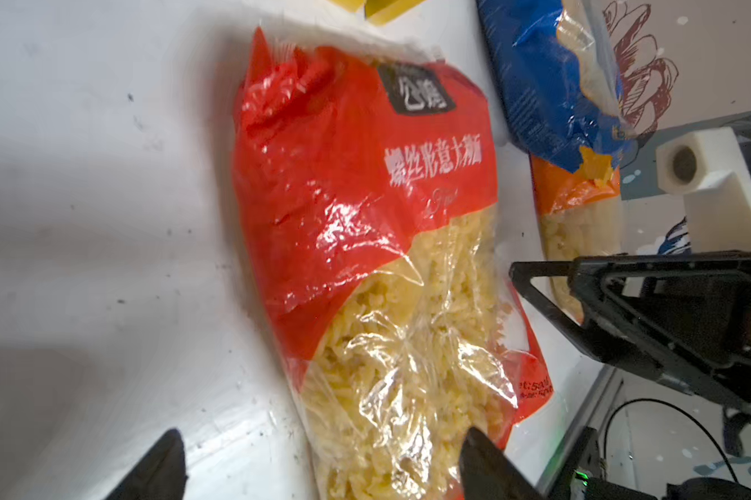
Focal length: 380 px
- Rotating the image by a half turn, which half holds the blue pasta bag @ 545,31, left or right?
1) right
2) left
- 2)
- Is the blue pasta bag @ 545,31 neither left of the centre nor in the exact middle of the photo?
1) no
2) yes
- 2)
